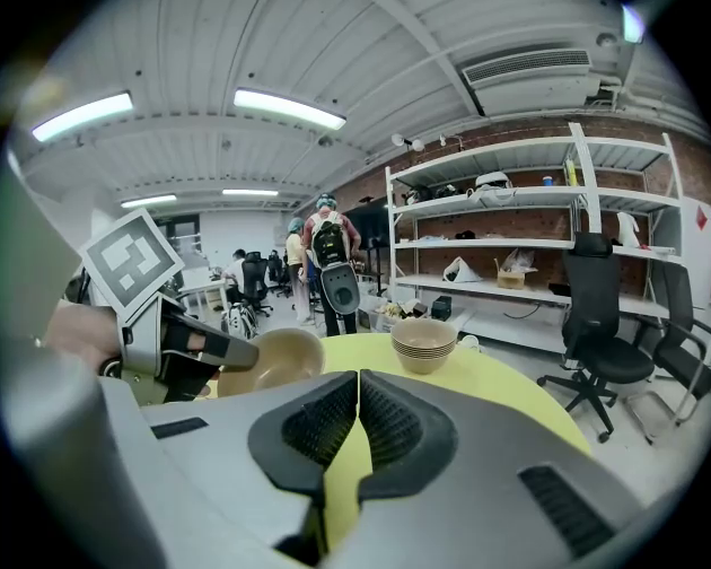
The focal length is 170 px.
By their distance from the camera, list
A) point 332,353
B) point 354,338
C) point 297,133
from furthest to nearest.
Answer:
point 297,133 → point 354,338 → point 332,353

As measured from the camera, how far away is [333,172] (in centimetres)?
360.3

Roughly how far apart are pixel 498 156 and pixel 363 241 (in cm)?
212.0

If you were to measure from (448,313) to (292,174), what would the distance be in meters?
4.147

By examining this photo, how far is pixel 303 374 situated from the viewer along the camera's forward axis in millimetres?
182

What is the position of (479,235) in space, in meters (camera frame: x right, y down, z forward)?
(1.544, -0.618, 1.827)

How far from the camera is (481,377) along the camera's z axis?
9.67 inches

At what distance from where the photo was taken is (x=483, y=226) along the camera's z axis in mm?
1758

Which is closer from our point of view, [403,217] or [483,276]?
[483,276]

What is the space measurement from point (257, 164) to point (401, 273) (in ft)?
11.330

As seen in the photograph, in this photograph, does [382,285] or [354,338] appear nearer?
[354,338]

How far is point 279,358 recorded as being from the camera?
0.610 ft

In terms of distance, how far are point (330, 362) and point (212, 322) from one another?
3.424 meters

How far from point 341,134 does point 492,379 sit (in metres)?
3.397

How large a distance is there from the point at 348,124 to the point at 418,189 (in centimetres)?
157.5

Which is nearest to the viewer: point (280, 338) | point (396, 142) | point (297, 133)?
point (280, 338)

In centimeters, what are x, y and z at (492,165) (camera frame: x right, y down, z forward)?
(149.5, -131.2, 134.1)

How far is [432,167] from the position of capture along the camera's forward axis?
1.579 m

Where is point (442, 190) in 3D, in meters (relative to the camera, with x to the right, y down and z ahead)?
(0.883, -0.959, 1.499)

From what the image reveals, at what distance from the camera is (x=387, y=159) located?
257.4 cm

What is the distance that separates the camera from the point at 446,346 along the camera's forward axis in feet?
0.806

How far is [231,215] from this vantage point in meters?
4.330

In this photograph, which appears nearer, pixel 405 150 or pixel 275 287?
pixel 405 150
